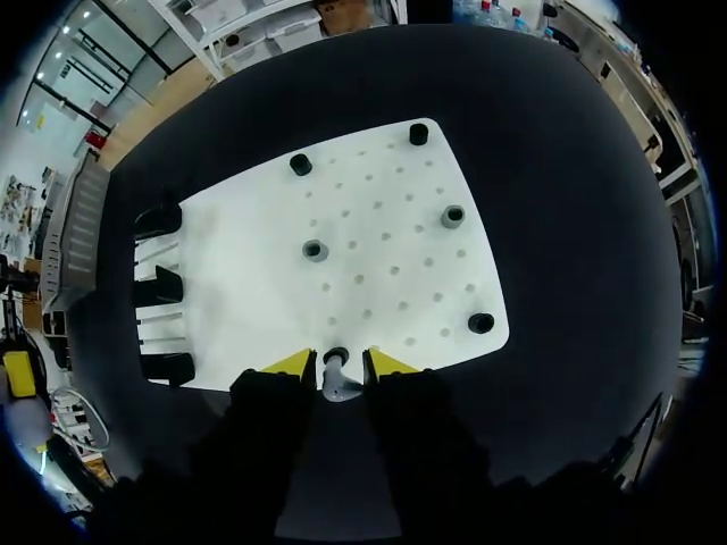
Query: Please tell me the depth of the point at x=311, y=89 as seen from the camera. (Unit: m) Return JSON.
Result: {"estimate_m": 0.172}
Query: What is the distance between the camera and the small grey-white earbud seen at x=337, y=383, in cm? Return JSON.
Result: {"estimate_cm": 9.0}
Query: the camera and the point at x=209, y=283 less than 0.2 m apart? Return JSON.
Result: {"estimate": true}
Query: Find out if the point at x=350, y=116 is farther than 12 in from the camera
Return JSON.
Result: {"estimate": false}
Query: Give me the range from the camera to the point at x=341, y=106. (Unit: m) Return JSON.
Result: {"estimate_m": 0.162}
